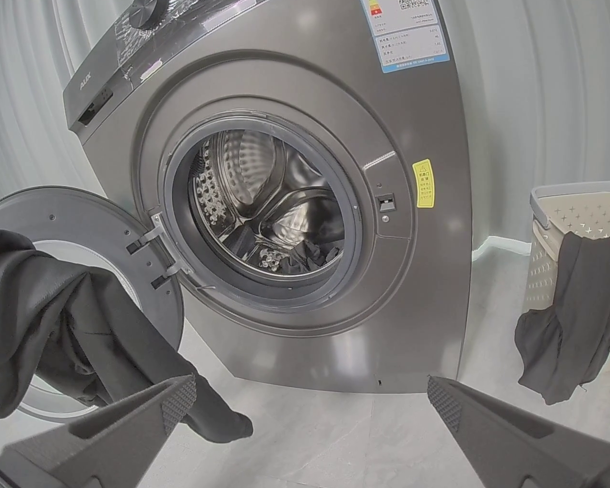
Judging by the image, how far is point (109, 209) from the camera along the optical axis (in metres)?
0.356

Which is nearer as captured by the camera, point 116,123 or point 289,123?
point 289,123

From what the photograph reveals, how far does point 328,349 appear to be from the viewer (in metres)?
0.464

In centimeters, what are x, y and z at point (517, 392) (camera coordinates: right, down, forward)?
(46.9, 32.2, 38.7)

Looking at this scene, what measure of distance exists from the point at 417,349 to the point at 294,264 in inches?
12.92

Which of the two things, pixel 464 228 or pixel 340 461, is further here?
pixel 340 461

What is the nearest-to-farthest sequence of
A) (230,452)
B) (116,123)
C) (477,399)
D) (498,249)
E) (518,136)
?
(477,399) < (116,123) < (230,452) < (518,136) < (498,249)

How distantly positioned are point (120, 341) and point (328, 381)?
452mm

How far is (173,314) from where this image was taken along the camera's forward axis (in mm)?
441

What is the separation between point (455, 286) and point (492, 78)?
0.730 metres

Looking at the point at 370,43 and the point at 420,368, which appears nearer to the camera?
the point at 370,43

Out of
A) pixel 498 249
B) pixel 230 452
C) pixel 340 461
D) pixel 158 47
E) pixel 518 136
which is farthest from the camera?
pixel 498 249

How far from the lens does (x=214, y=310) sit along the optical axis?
502mm

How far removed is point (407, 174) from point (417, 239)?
85 mm

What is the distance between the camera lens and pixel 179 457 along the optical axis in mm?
490

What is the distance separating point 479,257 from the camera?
803 mm

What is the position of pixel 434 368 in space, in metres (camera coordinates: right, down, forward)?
(0.251, 0.240, 0.418)

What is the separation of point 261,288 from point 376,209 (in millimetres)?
282

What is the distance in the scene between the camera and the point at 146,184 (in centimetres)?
38.6

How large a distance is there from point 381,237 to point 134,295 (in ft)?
1.405

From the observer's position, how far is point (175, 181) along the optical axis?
14.37 inches

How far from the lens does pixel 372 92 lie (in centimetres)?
22.7

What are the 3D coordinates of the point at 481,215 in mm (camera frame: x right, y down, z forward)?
(613, -105, 759)
